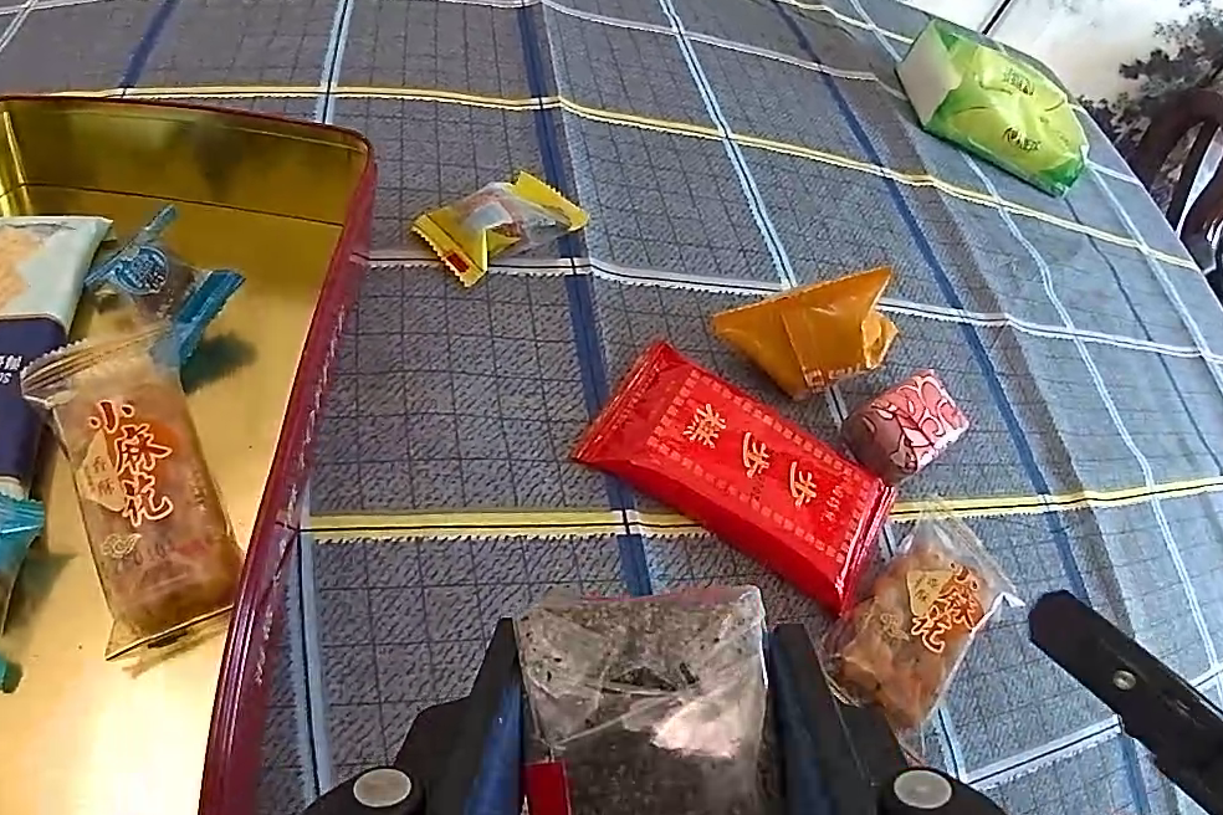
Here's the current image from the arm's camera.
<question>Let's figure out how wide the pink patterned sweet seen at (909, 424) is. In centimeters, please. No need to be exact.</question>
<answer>3 centimeters</answer>
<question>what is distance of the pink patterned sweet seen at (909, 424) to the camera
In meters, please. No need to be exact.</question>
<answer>0.28 meters</answer>
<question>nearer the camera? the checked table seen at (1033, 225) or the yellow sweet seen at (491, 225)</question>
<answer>the yellow sweet</answer>
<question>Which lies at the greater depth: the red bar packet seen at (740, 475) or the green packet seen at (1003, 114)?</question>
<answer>the green packet</answer>
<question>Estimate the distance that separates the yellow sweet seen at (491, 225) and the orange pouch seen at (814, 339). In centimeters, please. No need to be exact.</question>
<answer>13 centimeters</answer>
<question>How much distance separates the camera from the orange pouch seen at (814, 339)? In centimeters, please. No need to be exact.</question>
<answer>28 centimeters</answer>
